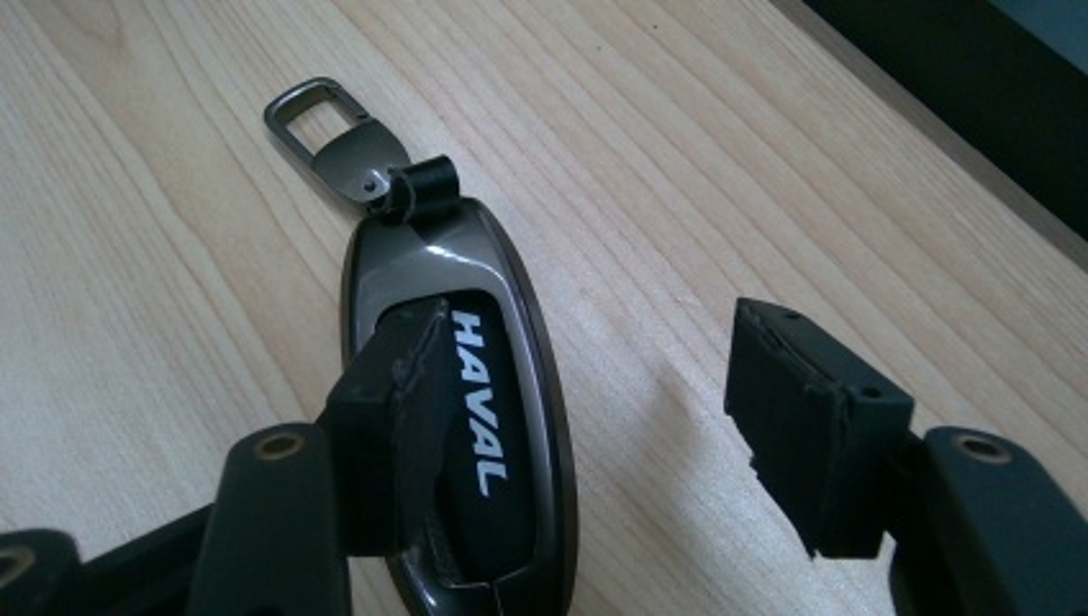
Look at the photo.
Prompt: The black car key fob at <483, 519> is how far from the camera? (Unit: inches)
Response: 4.2 inches

